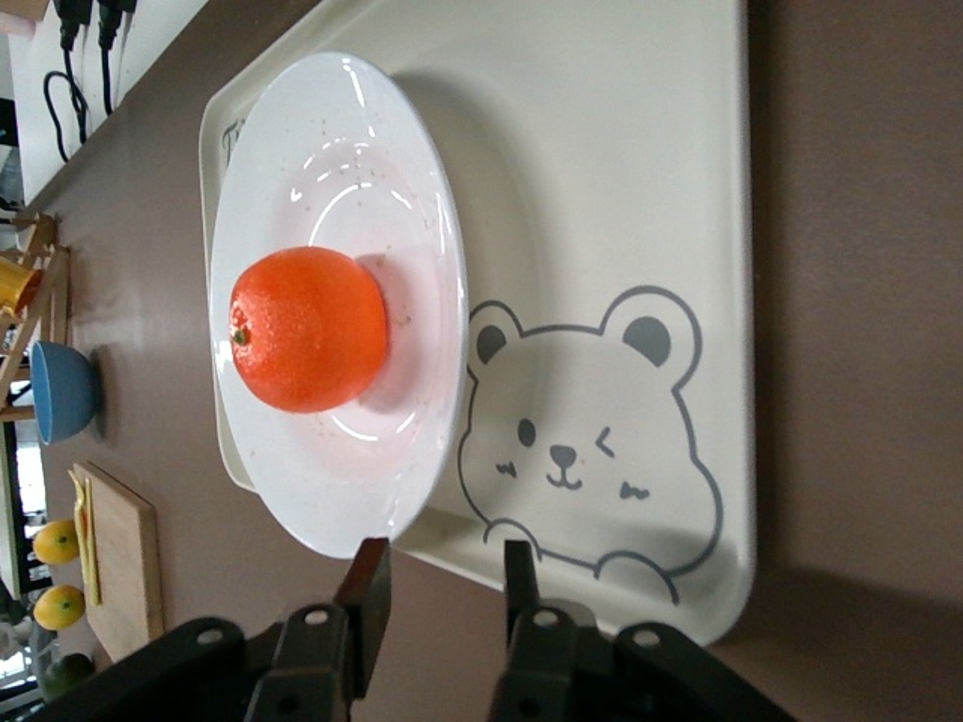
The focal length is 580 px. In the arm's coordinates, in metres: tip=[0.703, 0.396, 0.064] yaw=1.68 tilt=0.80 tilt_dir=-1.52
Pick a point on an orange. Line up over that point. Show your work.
Orange: at (309, 322)
Where the gripper would land: (582, 518)
Gap right in the picture: about -0.100 m
Gap up in the picture: about 0.071 m
Picture right, in the arm's axes = (cos(yaw), sin(yaw)) = (cos(1.68), sin(1.68)) = (-0.109, 0.994)
Picture up, in the arm's axes = (-sin(yaw), cos(yaw)) = (-0.994, -0.109)
Move = gap right * picture right + gap up * picture up = -0.100 * (-0.109, 0.994) + 0.071 * (-0.994, -0.109) = (-0.060, -0.107) m
Target = tip + move = (0.703, 0.396) + (-0.060, -0.107) = (0.643, 0.289) m
Length of the move = sqrt((-0.060)^2 + (-0.107)^2) = 0.123 m
Lined up before the move (within 0.02 m)? 0.123 >= 0.02, so no
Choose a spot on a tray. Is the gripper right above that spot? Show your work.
Tray: at (587, 124)
Where the gripper would land: (582, 518)
Gap right in the picture: about 0.002 m
Gap up in the picture: about 0.139 m
Picture right, in the arm's axes = (cos(yaw), sin(yaw)) = (cos(1.68), sin(1.68)) = (-0.109, 0.994)
Picture up, in the arm's axes = (-sin(yaw), cos(yaw)) = (-0.994, -0.109)
Move = gap right * picture right + gap up * picture up = 0.002 * (-0.109, 0.994) + 0.139 * (-0.994, -0.109) = (-0.138, -0.013) m
Target = tip + move = (0.703, 0.396) + (-0.138, -0.013) = (0.565, 0.383) m
Length of the move = sqrt((-0.138)^2 + (-0.013)^2) = 0.139 m
Lined up (within 0.02 m)? 0.139 >= 0.02, so no
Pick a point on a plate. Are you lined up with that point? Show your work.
Plate: at (336, 169)
Where the gripper would land: (582, 518)
Gap right in the picture: about -0.142 m
Gap up in the picture: about 0.147 m
Picture right, in the arm's axes = (cos(yaw), sin(yaw)) = (cos(1.68), sin(1.68)) = (-0.109, 0.994)
Picture up, in the arm's axes = (-sin(yaw), cos(yaw)) = (-0.994, -0.109)
Move = gap right * picture right + gap up * picture up = -0.142 * (-0.109, 0.994) + 0.147 * (-0.994, -0.109) = (-0.131, -0.157) m
Target = tip + move = (0.703, 0.396) + (-0.131, -0.157) = (0.572, 0.239) m
Length of the move = sqrt((-0.131)^2 + (-0.157)^2) = 0.204 m
Lined up (within 0.02 m)? 0.204 >= 0.02, so no
